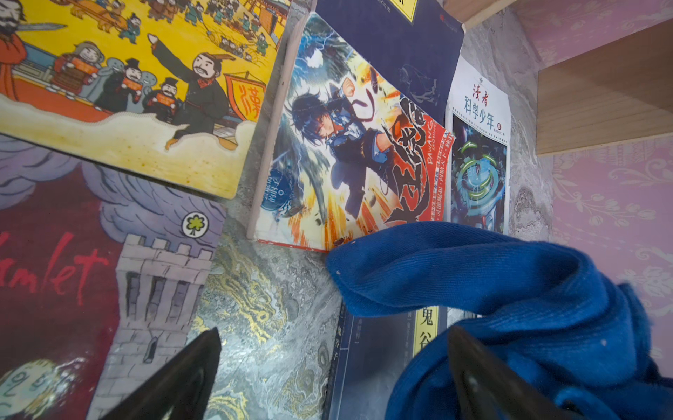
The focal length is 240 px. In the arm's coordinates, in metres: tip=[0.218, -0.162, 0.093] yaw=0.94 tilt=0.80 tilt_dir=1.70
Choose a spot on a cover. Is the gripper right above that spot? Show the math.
Cover: pixel (356, 178)
Going straight down, the gripper lands at: (261, 290)
Gap right in the picture ≈ 0.072 m
Gap up in the picture ≈ 0.076 m
Picture right, in the arm's axes = (cos(yaw), sin(yaw)) = (cos(0.94), sin(0.94)) = (0.590, 0.808)
Picture up, in the arm's axes = (-sin(yaw), cos(yaw)) = (-0.808, 0.590)
Move = gap right × picture right + gap up × picture up = 0.072 × (0.590, 0.808) + 0.076 × (-0.808, 0.590) = (-0.019, 0.103) m
New position = tip + move = (0.218, -0.162) + (-0.019, 0.103) = (0.199, -0.059) m
Distance to move = √((-0.019)² + 0.103²) = 0.105 m
Lined up (within 0.02 m)? 0.105 ≥ 0.02, so no
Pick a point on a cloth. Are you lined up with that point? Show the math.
Cloth: pixel (564, 324)
Going straight down, the gripper lands at: (261, 290)
Gap right in the picture ≈ 0.095 m
Gap up in the picture ≈ -0.001 m
Picture right, in the arm's axes = (cos(yaw), sin(yaw)) = (cos(0.94), sin(0.94)) = (0.590, 0.808)
Picture up, in the arm's axes = (-sin(yaw), cos(yaw)) = (-0.808, 0.590)
Move = gap right × picture right + gap up × picture up = 0.095 × (0.590, 0.808) + (-0.001) × (-0.808, 0.590) = (0.057, 0.076) m
New position = tip + move = (0.218, -0.162) + (0.057, 0.076) = (0.275, -0.086) m
Distance to move = √(0.057² + 0.076²) = 0.095 m
Lined up (within 0.02 m)? 0.095 ≥ 0.02, so no
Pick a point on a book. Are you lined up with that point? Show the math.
Book: pixel (108, 239)
Going straight down, the gripper lands at: (261, 290)
Gap right in the picture ≈ -0.077 m
Gap up in the picture ≈ 0.037 m
Picture right, in the arm's axes = (cos(yaw), sin(yaw)) = (cos(0.94), sin(0.94)) = (0.590, 0.808)
Picture up, in the arm's axes = (-sin(yaw), cos(yaw)) = (-0.808, 0.590)
Move = gap right × picture right + gap up × picture up = -0.077 × (0.590, 0.808) + 0.037 × (-0.808, 0.590) = (-0.075, -0.040) m
New position = tip + move = (0.218, -0.162) + (-0.075, -0.040) = (0.143, -0.202) m
Distance to move = √((-0.075)² + (-0.040)²) = 0.085 m
Lined up (within 0.02 m)? 0.085 ≥ 0.02, so no
